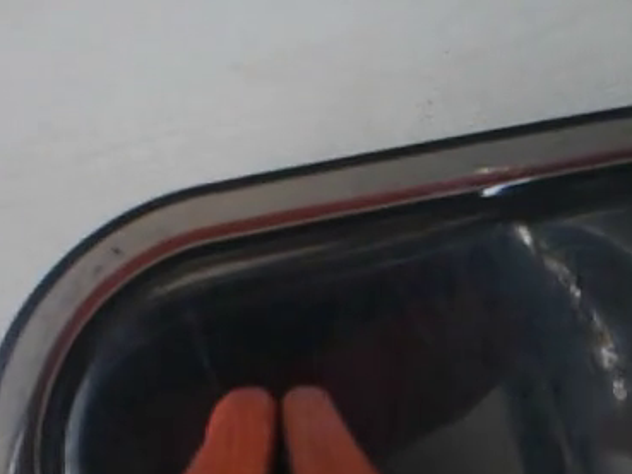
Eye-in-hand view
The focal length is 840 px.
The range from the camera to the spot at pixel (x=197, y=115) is 209 mm.
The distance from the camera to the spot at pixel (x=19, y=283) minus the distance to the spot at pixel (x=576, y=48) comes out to -33 mm.
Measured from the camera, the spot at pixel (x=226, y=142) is 209 mm away.
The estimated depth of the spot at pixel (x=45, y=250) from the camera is 197 mm.
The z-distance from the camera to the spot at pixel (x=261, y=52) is 215 mm.
